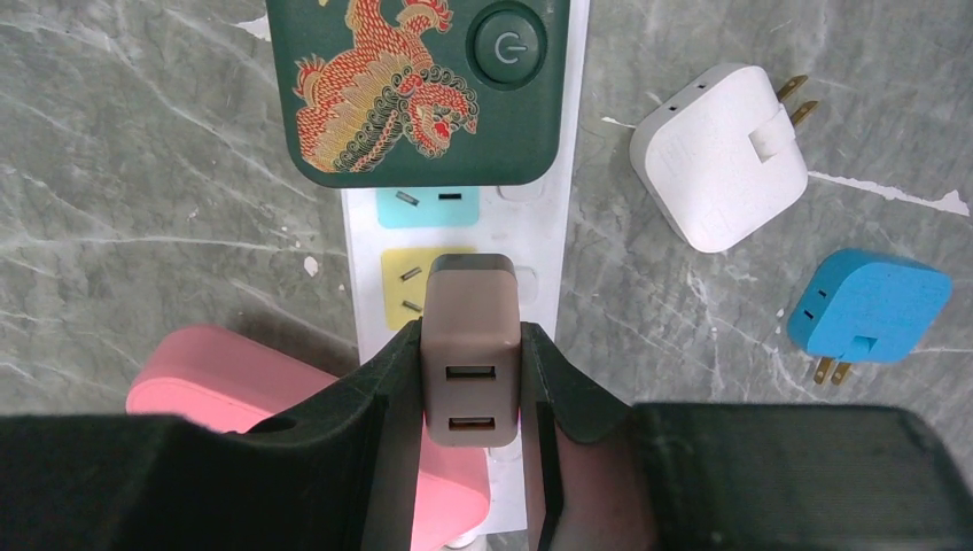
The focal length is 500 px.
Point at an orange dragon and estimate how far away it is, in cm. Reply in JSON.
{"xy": [380, 94], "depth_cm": 9.5}
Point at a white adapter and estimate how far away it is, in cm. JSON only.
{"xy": [717, 161], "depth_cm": 19.1}
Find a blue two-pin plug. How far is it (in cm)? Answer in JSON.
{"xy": [877, 295], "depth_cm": 23.4}
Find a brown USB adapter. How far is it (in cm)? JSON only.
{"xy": [471, 316], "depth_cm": 13.0}
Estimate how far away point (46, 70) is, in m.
0.161
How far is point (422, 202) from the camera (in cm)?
16.7
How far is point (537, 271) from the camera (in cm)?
18.6
